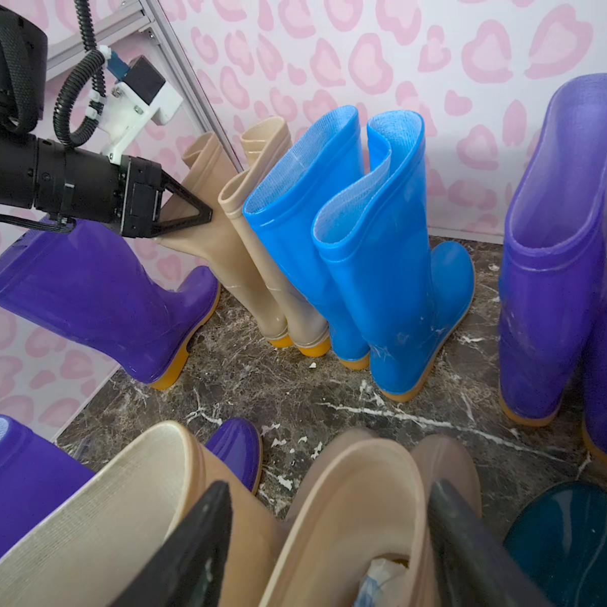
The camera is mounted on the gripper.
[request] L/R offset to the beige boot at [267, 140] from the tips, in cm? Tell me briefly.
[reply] Best guess: 6.9 cm left.
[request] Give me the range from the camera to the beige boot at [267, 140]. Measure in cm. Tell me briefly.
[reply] Around 37.9 cm.
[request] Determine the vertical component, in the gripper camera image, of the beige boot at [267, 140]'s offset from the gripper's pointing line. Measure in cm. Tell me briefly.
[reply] Go 7.2 cm up.
